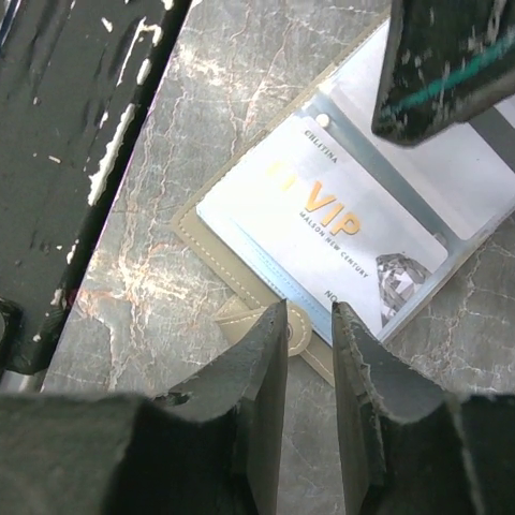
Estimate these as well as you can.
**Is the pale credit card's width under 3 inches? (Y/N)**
Y

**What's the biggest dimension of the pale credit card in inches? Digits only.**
3.6

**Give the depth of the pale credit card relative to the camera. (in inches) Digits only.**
7.6

